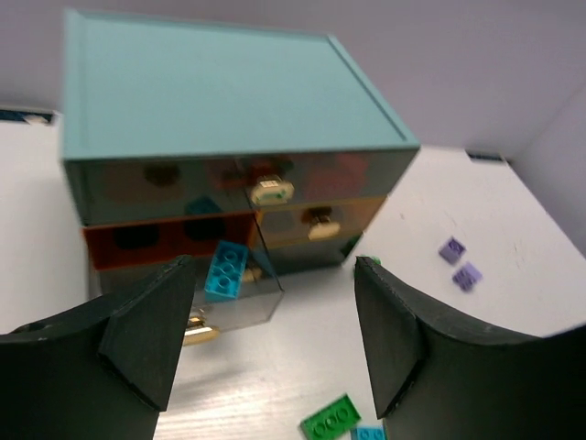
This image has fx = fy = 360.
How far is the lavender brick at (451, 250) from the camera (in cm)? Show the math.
Physical span ≈ 4.0 cm
Edge pixels: (444, 259), (460, 242)
Span in the image = √((460 − 444)² + (259 − 242)²) = 23 px
Distance = focal length × physical span / span in the image = 360 × 4.0 / 23 = 62.6 cm
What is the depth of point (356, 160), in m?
0.357
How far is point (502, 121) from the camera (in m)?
0.820
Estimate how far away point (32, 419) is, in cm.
6.1
